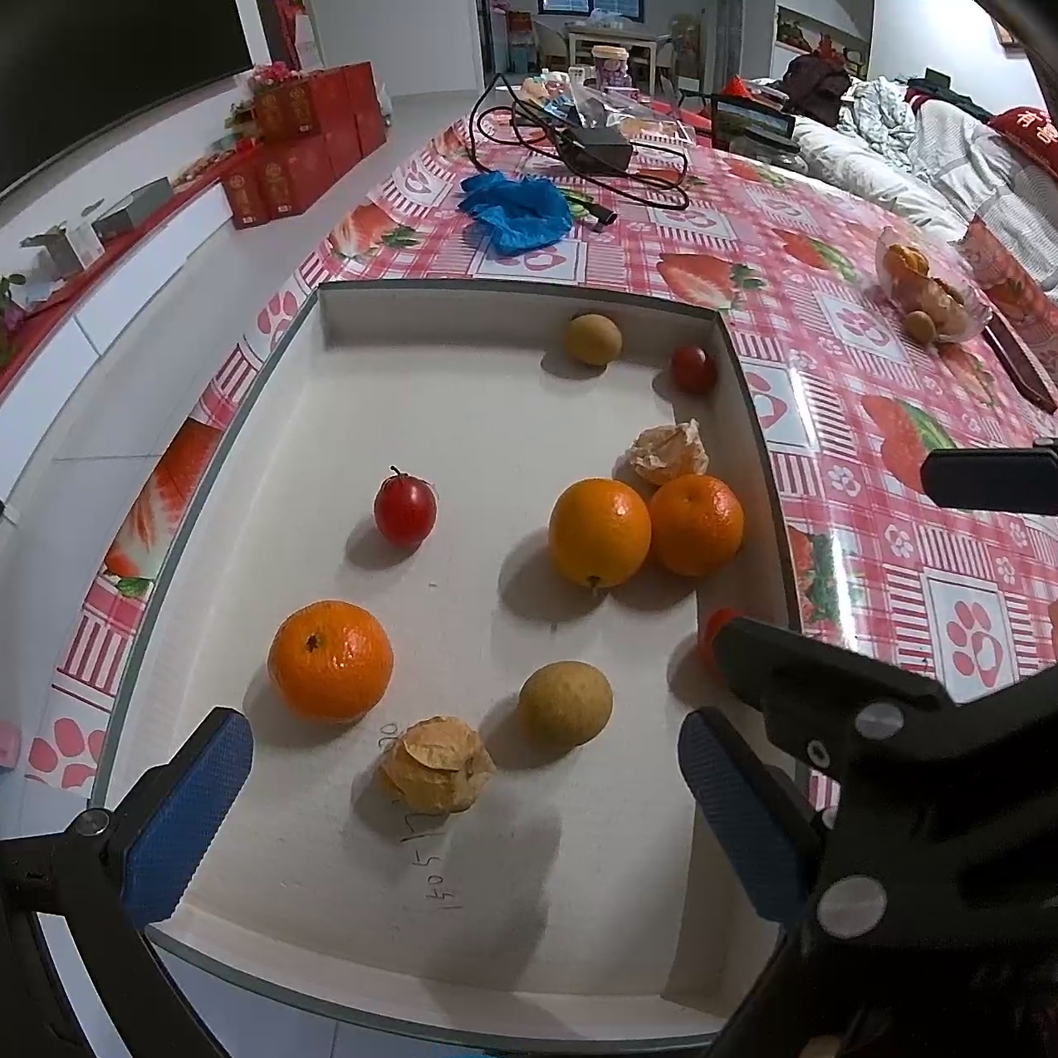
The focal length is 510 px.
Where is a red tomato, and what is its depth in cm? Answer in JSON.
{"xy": [404, 504], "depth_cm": 17.4}
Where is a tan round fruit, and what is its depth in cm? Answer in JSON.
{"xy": [566, 702], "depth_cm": 13.5}
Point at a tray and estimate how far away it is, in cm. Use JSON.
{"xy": [575, 913], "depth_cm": 12.5}
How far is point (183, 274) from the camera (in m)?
1.474
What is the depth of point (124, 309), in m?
1.223
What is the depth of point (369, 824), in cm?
14.3
